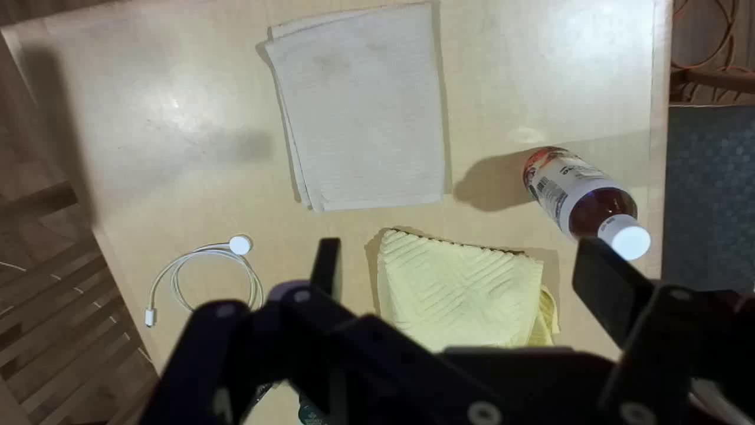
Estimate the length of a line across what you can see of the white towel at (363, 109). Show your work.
Real span ≈ 18.5 cm
Opposite edges: (284, 118), (440, 101)
Span in the image = √((440 - 284)² + (118 - 101)²) = 157 px
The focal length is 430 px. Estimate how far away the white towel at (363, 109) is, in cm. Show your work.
Depth = focal length × real span / span in the image = 430 × 18.5 / 157 = 50.7 cm
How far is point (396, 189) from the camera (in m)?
0.539
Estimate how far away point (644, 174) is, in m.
0.527
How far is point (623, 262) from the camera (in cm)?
13.6
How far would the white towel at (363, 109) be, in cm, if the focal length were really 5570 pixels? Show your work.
Depth = focal length × real span / span in the image = 5570 × 18.5 / 157 = 656.3 cm
